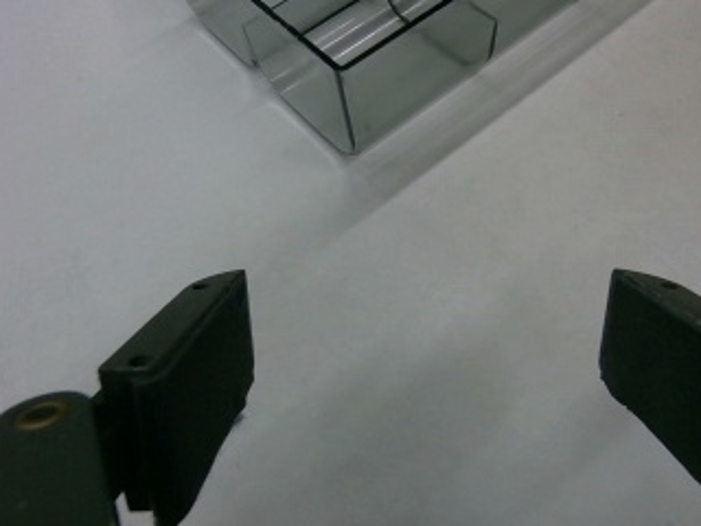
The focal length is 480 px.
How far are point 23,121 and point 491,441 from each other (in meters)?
0.214

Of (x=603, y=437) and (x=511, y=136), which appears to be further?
(x=511, y=136)

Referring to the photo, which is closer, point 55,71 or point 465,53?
point 465,53

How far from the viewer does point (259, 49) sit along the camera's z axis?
6.63 inches

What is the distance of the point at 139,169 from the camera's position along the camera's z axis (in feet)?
0.596

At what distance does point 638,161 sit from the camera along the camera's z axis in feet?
0.496

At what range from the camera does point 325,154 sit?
172 mm

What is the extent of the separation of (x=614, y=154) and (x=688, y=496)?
10.4 cm

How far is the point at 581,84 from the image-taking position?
16.9 centimetres

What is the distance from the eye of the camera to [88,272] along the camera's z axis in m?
0.164

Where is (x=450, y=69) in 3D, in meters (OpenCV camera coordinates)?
(0.035, -0.067, 0.161)

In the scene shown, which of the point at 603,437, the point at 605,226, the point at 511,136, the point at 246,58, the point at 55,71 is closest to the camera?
the point at 603,437

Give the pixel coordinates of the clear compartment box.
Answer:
(362, 75)

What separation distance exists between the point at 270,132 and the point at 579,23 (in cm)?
13.0

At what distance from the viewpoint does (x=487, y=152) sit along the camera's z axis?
16.2cm

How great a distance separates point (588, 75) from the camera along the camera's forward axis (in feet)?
0.559

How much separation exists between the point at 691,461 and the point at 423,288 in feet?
0.269

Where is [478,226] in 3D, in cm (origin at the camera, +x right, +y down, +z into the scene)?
(4.1, -1.2, 14.9)
